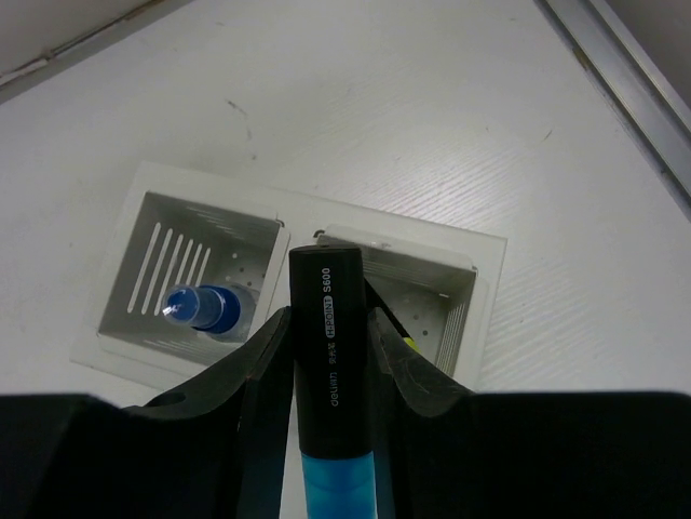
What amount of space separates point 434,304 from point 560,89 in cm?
20.1

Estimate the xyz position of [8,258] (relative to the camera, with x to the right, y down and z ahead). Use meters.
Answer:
(-0.293, -0.003, 0.365)

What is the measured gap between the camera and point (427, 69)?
349 mm

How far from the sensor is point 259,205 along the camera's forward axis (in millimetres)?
206

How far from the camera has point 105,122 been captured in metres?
0.378

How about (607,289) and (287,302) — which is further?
(607,289)

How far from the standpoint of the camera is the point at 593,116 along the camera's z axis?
1.067 ft

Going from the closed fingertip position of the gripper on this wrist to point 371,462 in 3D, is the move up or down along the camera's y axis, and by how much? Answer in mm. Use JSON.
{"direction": "down", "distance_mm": 52}

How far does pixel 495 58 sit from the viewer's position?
0.344 m

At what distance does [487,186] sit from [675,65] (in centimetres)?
18.1

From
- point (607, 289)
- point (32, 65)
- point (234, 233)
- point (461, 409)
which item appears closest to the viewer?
point (461, 409)

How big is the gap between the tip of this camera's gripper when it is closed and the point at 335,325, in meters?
0.010

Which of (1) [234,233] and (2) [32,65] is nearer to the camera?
(1) [234,233]

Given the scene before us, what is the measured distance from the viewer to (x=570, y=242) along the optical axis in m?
0.310

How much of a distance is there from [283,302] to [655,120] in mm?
330

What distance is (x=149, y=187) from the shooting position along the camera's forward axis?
8.47 inches

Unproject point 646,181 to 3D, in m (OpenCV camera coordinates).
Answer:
(0.221, -0.060, 0.312)

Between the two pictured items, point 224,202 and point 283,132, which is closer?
point 224,202

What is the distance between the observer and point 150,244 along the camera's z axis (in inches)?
8.91

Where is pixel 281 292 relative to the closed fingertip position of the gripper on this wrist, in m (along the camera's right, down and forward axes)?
(-0.025, -0.006, 0.047)

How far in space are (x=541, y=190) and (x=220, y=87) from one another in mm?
280

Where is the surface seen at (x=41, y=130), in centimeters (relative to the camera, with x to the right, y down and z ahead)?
(-28.0, -12.1, 38.5)

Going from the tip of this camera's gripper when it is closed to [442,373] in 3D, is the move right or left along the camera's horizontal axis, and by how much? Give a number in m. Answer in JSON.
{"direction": "right", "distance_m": 0.025}

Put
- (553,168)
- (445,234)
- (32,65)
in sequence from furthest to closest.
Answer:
(32,65)
(553,168)
(445,234)

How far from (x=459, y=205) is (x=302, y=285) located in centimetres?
21.8

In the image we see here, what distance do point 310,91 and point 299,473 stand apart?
0.299 metres

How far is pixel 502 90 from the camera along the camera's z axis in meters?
0.338
